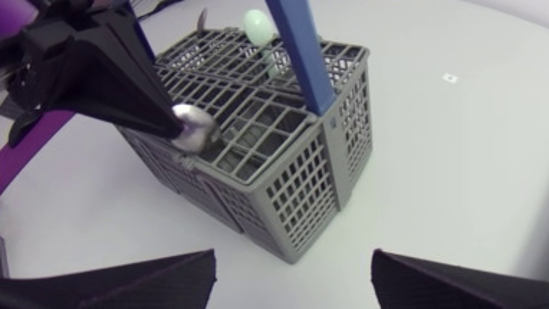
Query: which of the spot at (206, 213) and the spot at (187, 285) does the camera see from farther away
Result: the spot at (206, 213)
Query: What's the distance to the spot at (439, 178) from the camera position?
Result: 27.9 centimeters
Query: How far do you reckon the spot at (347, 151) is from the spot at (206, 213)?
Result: 16.2 centimeters
